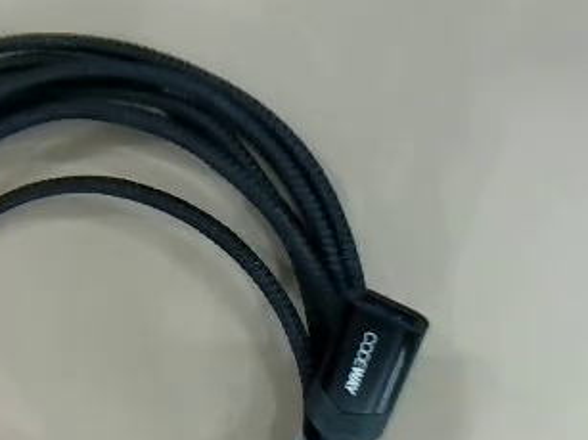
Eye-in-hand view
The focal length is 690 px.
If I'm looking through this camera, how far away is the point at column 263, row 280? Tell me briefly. The point at column 263, row 280 appears at a camera distance of 15.7 centimeters.
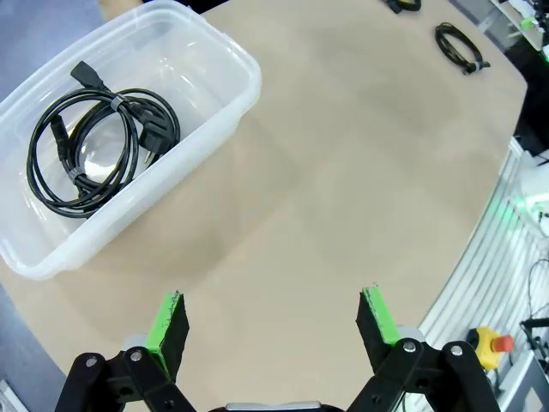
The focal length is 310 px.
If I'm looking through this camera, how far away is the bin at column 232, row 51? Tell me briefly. The bin at column 232, row 51 appears at a camera distance of 31.5 centimeters.
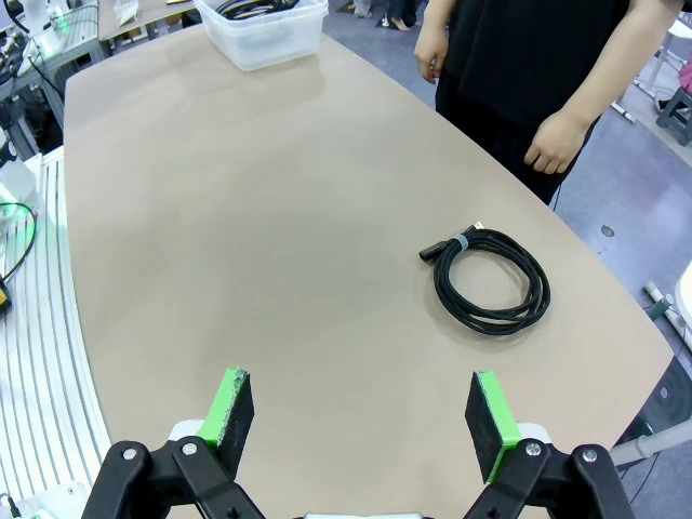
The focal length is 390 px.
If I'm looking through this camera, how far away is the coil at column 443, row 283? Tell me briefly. The coil at column 443, row 283 appears at a camera distance of 39.6 centimeters.
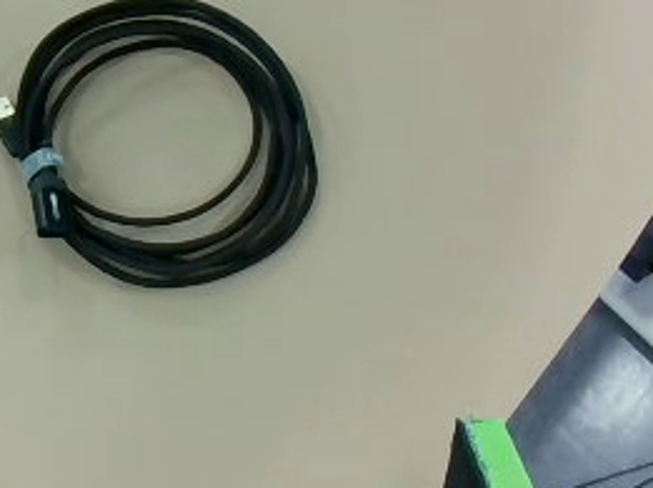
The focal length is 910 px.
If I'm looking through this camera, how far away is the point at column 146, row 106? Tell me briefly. The point at column 146, row 106 appears at a camera distance of 46.8 centimeters.
